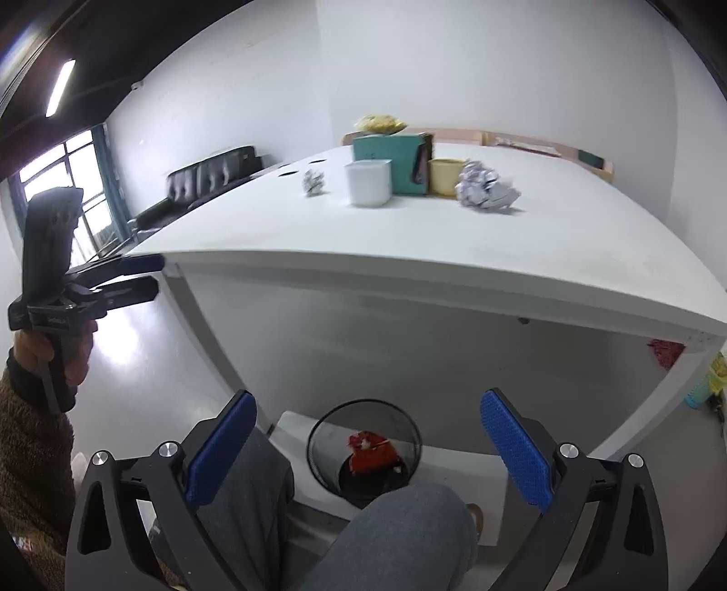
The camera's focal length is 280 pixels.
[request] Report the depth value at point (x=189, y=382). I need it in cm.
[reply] 115.7
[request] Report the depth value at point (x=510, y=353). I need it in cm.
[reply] 108.6
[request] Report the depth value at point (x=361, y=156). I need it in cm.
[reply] 39.8
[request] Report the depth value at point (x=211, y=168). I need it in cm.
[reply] 223.7
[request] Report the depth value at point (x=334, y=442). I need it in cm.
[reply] 81.4
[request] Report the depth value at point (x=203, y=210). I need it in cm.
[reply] 53.8
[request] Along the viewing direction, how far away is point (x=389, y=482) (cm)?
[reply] 70.2
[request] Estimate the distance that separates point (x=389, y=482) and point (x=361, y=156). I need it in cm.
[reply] 80.5
